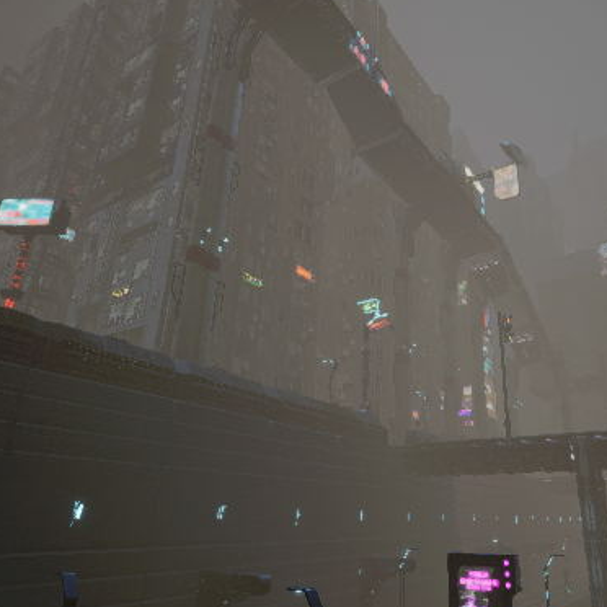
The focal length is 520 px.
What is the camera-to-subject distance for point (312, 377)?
49.6 meters

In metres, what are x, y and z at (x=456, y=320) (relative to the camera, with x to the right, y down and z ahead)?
(22.63, 2.51, 74.17)

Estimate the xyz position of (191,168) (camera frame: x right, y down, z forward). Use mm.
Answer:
(-8055, -10095, 41351)

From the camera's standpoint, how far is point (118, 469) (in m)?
21.4

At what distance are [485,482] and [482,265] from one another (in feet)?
90.7

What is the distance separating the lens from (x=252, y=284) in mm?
43712

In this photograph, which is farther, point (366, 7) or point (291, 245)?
point (366, 7)

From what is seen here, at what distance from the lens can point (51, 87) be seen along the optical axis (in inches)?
2462

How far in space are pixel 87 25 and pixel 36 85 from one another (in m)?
10.2

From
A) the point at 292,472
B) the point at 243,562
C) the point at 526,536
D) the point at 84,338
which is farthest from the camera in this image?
the point at 526,536

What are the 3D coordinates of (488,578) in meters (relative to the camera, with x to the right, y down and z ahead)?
(5.92, 8.76, 15.69)

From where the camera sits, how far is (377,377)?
182ft

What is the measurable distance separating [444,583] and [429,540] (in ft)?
12.7

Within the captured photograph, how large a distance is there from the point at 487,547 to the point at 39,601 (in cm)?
3652

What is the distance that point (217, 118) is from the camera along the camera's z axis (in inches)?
1431

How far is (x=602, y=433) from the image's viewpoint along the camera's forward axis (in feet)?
95.8

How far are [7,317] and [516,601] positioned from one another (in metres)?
48.0

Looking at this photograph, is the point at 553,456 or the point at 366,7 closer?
the point at 553,456

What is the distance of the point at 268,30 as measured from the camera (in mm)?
40561

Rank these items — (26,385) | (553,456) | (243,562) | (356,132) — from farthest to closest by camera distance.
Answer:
(356,132)
(553,456)
(243,562)
(26,385)

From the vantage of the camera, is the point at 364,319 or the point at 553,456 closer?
the point at 553,456

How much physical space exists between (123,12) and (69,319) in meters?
36.4

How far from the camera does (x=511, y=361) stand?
7523 centimetres
